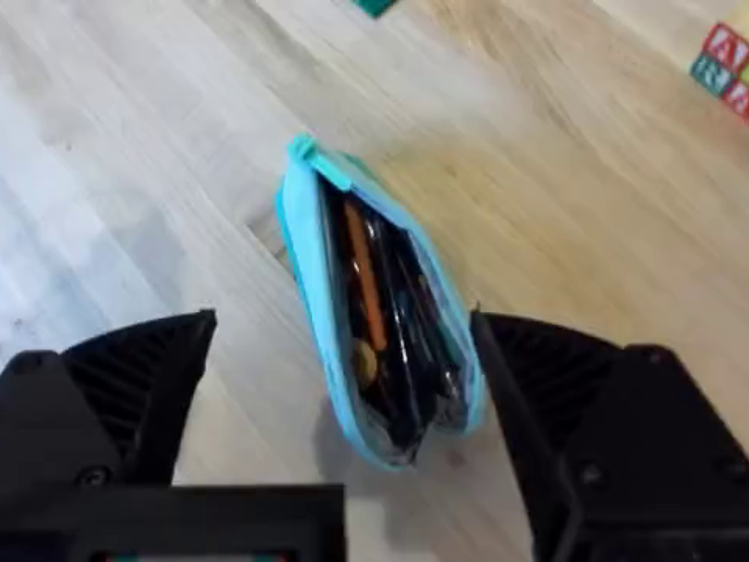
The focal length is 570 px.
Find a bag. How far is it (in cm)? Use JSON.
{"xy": [381, 298], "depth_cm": 38.7}
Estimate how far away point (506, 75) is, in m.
0.45
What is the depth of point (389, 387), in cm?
37.5
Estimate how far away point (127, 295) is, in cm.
46.8
